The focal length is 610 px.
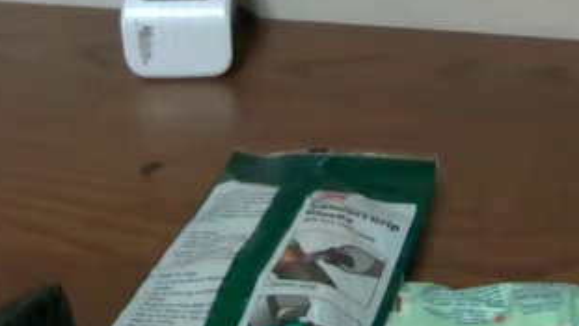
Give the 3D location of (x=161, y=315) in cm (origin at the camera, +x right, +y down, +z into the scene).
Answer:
(-5.9, 7.1, 30.1)

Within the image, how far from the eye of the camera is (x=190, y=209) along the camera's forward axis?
386 mm

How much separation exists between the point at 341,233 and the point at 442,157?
0.138 meters

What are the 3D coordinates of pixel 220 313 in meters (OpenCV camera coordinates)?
(-0.030, 0.068, 0.286)

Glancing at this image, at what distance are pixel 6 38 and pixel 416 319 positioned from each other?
497 millimetres

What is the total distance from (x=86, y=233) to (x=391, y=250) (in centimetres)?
18.0

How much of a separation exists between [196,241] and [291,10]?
1.154ft

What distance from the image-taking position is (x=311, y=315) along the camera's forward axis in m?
0.265

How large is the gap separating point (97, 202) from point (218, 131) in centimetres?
10.2

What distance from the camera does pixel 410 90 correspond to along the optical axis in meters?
0.496

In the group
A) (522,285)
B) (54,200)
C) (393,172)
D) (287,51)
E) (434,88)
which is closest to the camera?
(522,285)

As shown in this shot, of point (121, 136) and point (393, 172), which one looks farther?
point (121, 136)

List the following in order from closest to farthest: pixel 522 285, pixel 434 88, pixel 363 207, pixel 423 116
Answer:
pixel 522 285
pixel 363 207
pixel 423 116
pixel 434 88

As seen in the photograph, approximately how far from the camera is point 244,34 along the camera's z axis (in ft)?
1.964

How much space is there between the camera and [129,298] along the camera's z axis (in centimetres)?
33.0

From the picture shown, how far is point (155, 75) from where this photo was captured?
52.2 centimetres

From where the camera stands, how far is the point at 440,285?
0.302 metres

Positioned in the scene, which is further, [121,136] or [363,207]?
[121,136]

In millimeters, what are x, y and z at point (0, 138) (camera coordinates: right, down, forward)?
(-203, -18, 459)

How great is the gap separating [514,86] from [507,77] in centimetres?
1.6

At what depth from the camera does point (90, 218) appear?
15.07 inches

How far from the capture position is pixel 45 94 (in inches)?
20.11

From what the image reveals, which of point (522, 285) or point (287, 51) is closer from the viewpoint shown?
point (522, 285)
